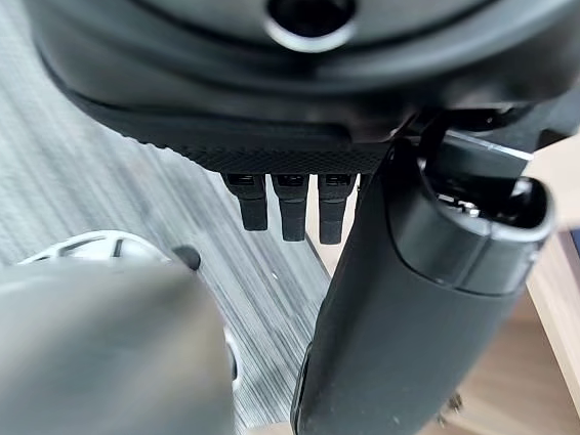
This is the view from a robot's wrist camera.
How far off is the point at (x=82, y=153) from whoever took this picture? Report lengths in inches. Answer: 23.5 in.
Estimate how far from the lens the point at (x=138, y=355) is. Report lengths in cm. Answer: 11.3 cm.
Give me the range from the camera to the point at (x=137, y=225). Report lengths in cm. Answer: The depth is 61.6 cm.
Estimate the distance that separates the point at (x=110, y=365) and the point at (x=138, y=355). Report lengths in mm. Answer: approx 9 mm
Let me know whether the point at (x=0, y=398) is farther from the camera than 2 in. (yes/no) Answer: Yes.
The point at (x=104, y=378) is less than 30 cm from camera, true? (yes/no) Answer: Yes.
